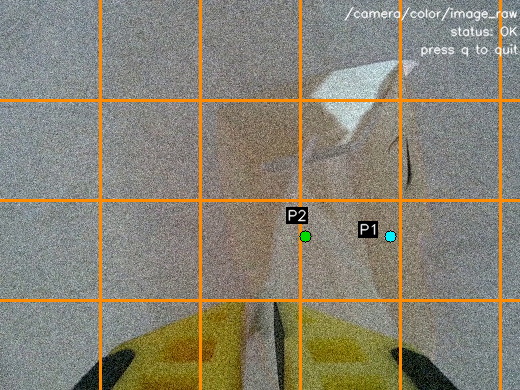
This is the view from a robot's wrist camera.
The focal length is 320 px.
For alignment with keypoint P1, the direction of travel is right.
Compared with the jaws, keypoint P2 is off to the right.
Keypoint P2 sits 180mm from the camera.
